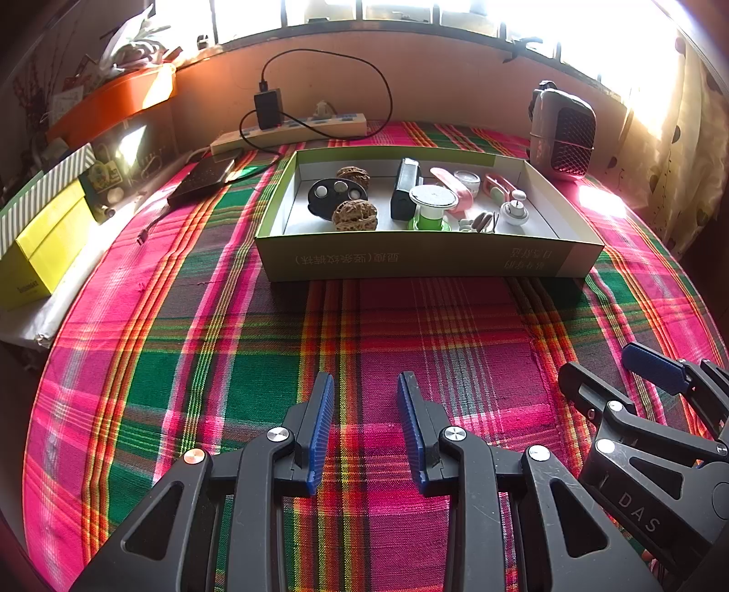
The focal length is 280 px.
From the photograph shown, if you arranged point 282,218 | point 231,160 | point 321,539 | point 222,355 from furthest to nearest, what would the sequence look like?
point 231,160, point 282,218, point 222,355, point 321,539

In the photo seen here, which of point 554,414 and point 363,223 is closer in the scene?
point 554,414

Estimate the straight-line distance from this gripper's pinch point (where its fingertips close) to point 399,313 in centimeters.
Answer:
4.6

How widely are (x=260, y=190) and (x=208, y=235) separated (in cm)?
7.8

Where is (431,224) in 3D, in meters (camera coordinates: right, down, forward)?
(0.046, -0.059, 0.184)

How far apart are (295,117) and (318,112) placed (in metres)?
0.105

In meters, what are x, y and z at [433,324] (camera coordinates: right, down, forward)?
(0.038, 0.008, 0.150)

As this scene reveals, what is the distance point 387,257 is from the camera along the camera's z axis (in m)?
0.156

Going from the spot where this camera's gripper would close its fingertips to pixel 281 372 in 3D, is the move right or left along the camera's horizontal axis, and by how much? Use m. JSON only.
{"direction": "left", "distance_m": 0.041}

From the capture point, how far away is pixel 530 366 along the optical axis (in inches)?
5.15

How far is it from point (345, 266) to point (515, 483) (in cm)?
13.7

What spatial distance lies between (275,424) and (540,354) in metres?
0.144

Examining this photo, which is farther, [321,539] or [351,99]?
[351,99]

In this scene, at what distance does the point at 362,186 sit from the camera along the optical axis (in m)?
0.222

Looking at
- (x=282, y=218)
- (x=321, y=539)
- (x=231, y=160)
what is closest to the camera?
(x=321, y=539)

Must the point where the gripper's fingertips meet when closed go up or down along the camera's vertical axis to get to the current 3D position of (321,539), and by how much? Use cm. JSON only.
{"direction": "down", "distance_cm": 5.7}

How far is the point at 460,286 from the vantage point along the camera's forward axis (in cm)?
16.7

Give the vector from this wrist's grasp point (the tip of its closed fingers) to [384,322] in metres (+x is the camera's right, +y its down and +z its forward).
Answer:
(0.011, -0.028, 0.021)

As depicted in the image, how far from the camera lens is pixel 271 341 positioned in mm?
145

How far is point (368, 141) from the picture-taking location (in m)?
0.349

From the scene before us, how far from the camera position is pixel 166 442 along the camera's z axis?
4.14 inches

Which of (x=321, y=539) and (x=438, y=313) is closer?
(x=321, y=539)

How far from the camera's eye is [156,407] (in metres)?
0.117

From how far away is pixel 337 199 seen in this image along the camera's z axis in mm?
200

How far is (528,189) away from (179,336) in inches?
13.13

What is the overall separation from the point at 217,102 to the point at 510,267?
0.584m

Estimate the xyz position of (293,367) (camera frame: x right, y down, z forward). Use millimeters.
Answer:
(-36, 29, 135)
